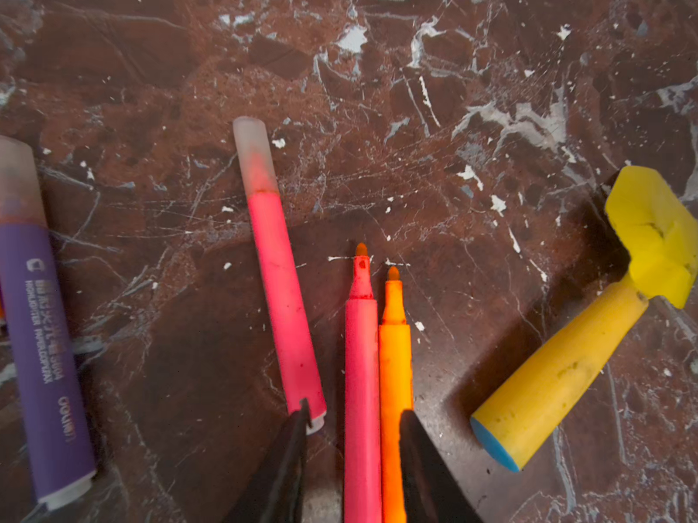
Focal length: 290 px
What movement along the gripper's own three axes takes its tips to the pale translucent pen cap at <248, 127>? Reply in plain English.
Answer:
The fingertips will meet the pale translucent pen cap at <248, 127> after a gripper-frame move of 4.9 centimetres left, 7.7 centimetres up and 9.4 centimetres forward.
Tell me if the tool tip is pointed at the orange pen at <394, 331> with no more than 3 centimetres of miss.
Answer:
Yes.
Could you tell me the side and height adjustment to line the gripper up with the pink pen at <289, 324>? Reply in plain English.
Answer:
To center the pink pen at <289, 324> on the tool axis, the gripper moves 2.6 centimetres left and 0.9 centimetres up.
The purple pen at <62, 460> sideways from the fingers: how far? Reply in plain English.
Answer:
The lateral offset of the purple pen at <62, 460> from the gripper fingertips is 10.2 centimetres left.
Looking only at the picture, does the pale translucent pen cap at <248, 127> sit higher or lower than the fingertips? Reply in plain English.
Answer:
The pale translucent pen cap at <248, 127> is higher in the picture.
